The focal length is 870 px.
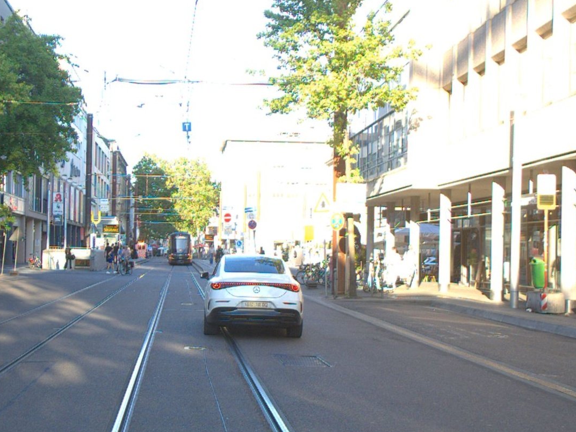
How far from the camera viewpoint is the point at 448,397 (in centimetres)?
971

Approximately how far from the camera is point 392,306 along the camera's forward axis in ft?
85.8

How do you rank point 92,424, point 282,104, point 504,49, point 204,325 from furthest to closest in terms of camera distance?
1. point 282,104
2. point 504,49
3. point 204,325
4. point 92,424

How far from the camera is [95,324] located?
17.5m

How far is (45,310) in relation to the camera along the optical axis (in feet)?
70.4

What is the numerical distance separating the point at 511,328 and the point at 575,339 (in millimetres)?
2149

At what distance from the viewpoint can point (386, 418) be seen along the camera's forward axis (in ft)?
27.1

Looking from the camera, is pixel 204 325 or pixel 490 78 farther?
pixel 490 78

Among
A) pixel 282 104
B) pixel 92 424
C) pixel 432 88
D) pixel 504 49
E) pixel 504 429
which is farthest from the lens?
pixel 432 88

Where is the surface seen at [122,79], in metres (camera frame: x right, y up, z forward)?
(-6.56, 5.18, 34.24)

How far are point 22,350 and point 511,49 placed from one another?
1894cm

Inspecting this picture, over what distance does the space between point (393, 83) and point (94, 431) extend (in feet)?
83.5

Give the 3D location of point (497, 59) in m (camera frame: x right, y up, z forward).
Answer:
(6.62, 4.73, 28.50)

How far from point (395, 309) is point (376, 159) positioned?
54.1ft

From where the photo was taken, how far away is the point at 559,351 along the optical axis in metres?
14.9

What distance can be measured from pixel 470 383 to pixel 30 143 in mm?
30475

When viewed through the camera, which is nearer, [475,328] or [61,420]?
[61,420]

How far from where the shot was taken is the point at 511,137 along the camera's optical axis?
87.6ft

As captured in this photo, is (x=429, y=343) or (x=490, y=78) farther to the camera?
(x=490, y=78)

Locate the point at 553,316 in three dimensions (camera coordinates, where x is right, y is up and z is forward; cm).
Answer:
(603, -220, 2039)

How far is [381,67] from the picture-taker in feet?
105

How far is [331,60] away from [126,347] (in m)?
19.4

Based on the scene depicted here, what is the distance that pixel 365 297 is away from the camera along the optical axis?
31086 millimetres
